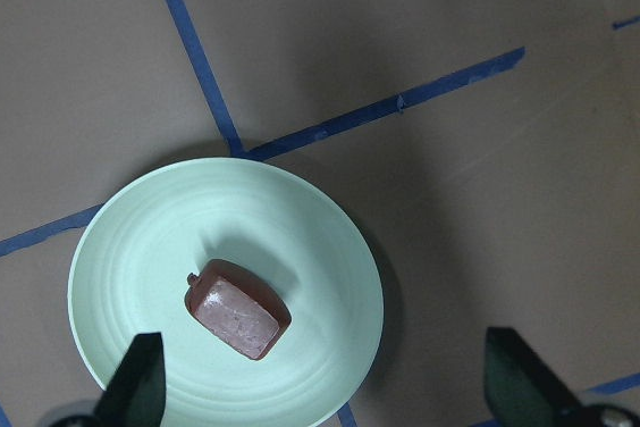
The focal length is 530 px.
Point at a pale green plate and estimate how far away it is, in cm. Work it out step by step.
Position in the image: (247, 214)
Edge pixels: (68, 292), (380, 292)
Span in the image = 380 - 68 = 312 px
True span ≈ 19.6 cm
Depth = focal length · true span / span in the image = 530 · 19.6 / 312 = 33.3 cm
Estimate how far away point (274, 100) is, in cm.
32.9
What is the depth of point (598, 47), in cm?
31.3
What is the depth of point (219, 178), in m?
0.325
